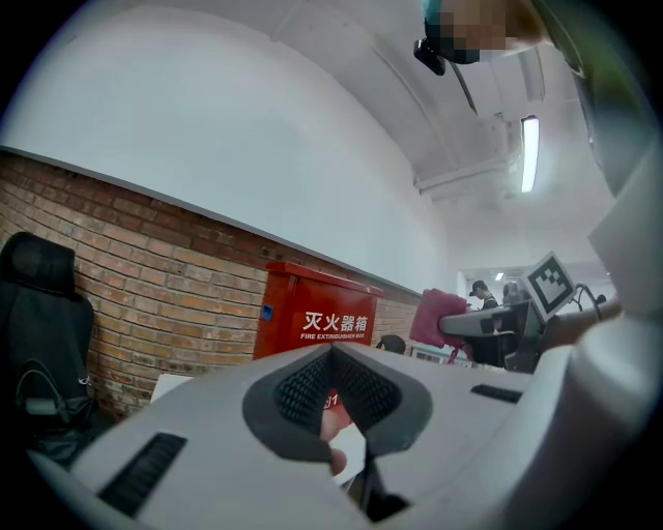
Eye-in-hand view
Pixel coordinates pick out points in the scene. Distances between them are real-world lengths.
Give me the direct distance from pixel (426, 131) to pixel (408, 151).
Roughly 0.383 m in a straight line.

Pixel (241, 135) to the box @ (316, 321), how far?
About 0.822 m, straight-line.

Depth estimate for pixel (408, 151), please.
The depth is 1.826 m.

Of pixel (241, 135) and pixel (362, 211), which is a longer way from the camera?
It's pixel (362, 211).

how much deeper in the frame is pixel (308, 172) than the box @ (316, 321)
It's 0.386 m deeper.

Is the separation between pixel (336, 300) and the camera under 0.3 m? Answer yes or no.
No

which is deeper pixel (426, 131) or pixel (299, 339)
Pixel (426, 131), it's more distant.

